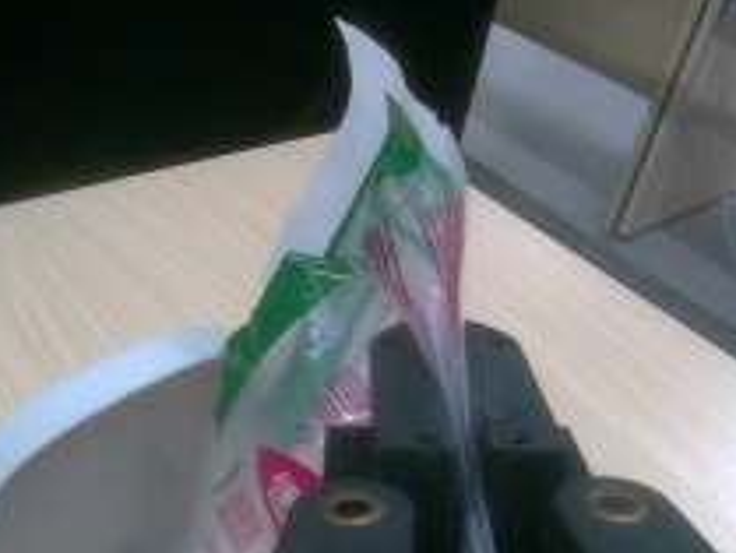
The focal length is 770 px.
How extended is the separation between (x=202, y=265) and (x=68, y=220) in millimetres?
93

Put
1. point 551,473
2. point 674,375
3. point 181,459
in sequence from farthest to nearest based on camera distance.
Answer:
point 674,375 → point 181,459 → point 551,473

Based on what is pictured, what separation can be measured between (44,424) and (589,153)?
225.2 centimetres

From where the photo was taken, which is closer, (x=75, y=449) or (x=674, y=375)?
(x=75, y=449)

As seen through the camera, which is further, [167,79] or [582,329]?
[167,79]

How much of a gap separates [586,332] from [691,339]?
2.82 inches

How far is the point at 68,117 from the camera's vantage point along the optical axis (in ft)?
2.401

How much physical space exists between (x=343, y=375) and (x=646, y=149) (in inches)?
67.85

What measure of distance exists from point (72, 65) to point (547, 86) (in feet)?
6.978

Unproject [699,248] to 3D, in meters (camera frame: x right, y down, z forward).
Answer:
(0.830, -0.068, 1.930)

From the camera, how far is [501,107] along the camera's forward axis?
7.911 ft

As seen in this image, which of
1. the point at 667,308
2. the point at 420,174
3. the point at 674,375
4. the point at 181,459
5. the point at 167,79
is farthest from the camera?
the point at 667,308

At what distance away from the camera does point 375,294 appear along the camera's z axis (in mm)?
122

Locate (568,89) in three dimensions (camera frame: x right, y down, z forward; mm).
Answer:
(670, -618, 2607)

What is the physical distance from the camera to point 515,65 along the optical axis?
2718mm

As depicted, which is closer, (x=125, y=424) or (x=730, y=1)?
(x=125, y=424)

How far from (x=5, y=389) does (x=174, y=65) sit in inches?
20.06

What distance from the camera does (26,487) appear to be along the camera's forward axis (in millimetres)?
132

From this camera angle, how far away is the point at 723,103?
1610 millimetres

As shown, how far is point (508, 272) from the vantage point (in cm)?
51.3

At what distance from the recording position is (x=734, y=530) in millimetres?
365

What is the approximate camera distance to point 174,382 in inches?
5.61

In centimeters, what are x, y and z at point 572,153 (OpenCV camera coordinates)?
(58.5, -34.9, 222.5)
